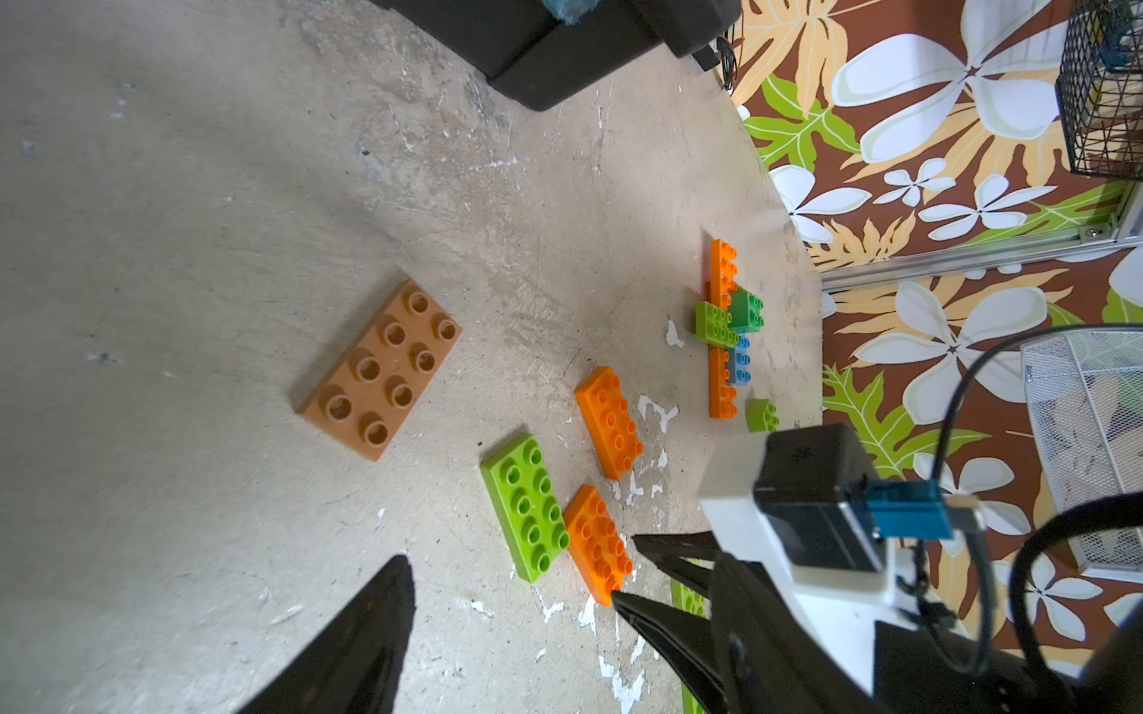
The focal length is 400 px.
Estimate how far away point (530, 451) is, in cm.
20.2
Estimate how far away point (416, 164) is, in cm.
18.1
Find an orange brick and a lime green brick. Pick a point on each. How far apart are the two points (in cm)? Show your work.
Orange brick: at (597, 548), depth ≈ 23.9 cm
Lime green brick: at (518, 479), depth ≈ 19.5 cm
Offset across the image ≈ 6.7 cm
Depth offset = 23.9 - 19.5 = 4.4 cm
Total distance = √(offset across the image² + depth offset²) = √(6.7² + 4.4²) = 8.0 cm
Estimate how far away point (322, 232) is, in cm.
15.2
